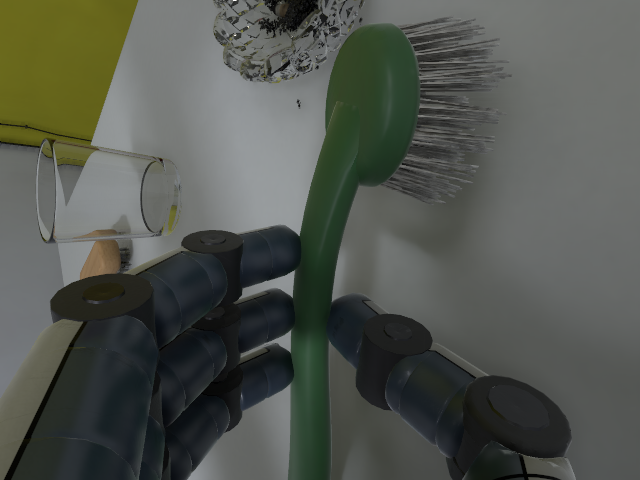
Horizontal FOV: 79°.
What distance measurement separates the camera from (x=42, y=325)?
42.50 inches

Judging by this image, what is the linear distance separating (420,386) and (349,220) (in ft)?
0.368

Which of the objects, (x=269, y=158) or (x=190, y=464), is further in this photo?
(x=269, y=158)

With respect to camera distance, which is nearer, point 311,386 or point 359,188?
point 311,386

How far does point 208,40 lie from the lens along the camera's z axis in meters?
0.296

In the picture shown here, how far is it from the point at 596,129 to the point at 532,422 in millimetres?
94

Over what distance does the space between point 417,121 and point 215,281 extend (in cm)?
6.5

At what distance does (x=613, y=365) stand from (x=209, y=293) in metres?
0.123

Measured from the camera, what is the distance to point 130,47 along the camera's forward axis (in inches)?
16.39

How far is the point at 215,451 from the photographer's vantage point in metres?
0.301

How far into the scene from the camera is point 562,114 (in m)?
0.129

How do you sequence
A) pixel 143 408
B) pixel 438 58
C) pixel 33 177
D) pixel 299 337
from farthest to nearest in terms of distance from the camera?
pixel 33 177 → pixel 299 337 → pixel 438 58 → pixel 143 408

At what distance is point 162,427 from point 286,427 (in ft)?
0.543

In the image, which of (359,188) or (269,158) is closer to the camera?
(359,188)

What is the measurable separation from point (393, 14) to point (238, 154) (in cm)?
13.7

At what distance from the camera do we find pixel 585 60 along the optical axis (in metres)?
0.124

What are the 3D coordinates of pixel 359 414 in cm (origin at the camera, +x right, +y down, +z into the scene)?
(2.0, 8.7, 19.5)

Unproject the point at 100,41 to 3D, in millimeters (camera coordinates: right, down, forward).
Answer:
(-606, -548, 1073)

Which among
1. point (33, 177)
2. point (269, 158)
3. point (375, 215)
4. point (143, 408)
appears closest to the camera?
point (143, 408)

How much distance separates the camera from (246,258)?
0.346 feet

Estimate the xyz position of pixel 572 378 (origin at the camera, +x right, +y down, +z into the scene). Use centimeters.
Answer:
(8.3, 4.6, 12.8)

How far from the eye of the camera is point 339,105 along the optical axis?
0.353 feet

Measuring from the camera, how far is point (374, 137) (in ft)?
0.303
